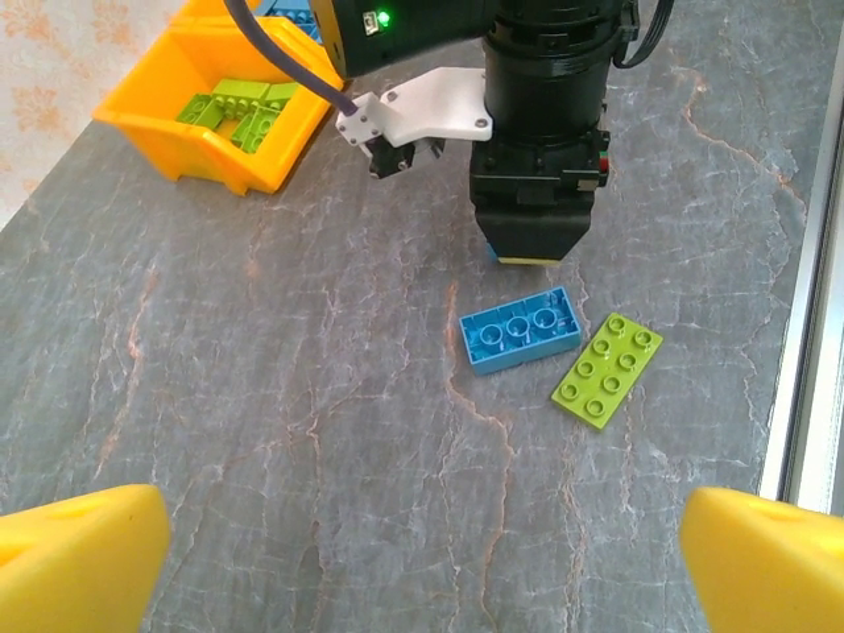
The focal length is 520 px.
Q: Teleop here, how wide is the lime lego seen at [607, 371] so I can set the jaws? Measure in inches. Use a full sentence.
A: The lime lego seen at [607, 371] measures 1.3 inches across.
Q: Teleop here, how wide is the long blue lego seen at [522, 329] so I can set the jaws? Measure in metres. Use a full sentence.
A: To fit around the long blue lego seen at [522, 329], the fingers should spread 0.036 metres.
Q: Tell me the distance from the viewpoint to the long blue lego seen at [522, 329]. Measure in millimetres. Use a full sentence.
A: The range from the camera to the long blue lego seen at [522, 329] is 307 millimetres.
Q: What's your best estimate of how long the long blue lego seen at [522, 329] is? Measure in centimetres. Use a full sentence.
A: At full length, the long blue lego seen at [522, 329] measures close to 6.5 centimetres.
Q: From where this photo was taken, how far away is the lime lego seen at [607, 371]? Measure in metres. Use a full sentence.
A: Along the camera's viewing axis, the lime lego seen at [607, 371] is 0.286 metres out.
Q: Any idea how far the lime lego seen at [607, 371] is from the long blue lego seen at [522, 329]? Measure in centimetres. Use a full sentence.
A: The lime lego seen at [607, 371] and the long blue lego seen at [522, 329] sit about 5.3 centimetres from each other.
